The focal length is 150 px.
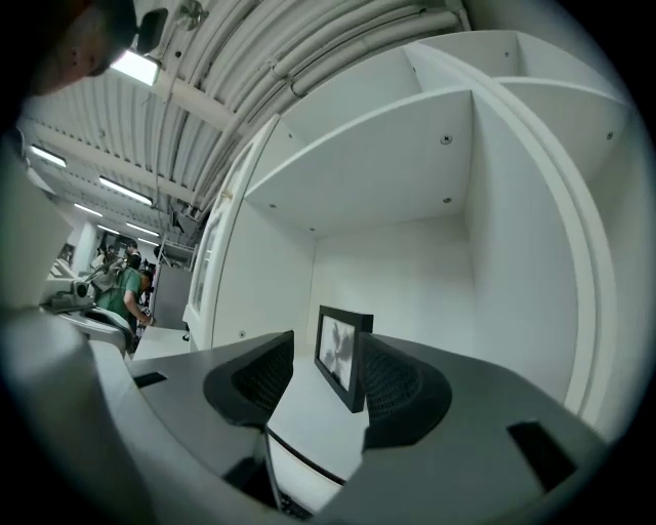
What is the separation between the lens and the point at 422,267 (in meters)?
0.28

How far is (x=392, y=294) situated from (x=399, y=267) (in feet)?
0.19

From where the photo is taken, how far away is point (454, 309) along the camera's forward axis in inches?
8.86

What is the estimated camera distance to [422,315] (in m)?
0.26

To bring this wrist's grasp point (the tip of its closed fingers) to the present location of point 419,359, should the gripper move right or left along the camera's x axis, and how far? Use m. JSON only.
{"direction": "right", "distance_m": 0.043}

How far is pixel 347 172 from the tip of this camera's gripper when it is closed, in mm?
214

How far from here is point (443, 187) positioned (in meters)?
0.20

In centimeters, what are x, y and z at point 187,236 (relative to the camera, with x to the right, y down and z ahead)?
(-318.1, -53.0, 277.2)

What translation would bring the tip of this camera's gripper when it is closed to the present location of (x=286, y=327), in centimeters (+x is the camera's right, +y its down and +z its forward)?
(-9.1, 10.8, 23.7)

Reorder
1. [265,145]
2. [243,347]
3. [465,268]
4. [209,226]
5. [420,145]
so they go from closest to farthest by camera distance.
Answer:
[243,347] < [420,145] < [465,268] < [265,145] < [209,226]

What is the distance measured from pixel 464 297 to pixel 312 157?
33.9 centimetres

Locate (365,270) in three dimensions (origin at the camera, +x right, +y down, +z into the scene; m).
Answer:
(0.086, 0.024, 0.348)

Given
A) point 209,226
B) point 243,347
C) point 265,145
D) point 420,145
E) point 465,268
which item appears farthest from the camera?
point 209,226

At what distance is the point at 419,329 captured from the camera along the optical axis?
0.827 feet

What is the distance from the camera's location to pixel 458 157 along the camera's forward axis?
14.2 centimetres

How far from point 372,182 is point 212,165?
1837 millimetres

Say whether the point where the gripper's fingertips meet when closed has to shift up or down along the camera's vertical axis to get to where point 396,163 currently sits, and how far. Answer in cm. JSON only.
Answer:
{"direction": "up", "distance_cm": 18.4}

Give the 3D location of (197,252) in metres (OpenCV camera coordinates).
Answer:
(-2.397, -0.129, 2.353)

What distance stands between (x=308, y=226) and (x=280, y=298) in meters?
0.19

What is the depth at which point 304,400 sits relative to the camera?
6.34 inches

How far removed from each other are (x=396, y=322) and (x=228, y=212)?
40.3 centimetres

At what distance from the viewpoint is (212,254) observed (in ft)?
0.87

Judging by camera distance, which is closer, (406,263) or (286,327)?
(406,263)

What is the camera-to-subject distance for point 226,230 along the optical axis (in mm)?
261

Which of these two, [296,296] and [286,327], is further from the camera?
[296,296]

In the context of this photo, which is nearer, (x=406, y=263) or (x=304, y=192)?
(x=304, y=192)

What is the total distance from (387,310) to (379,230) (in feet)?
0.59
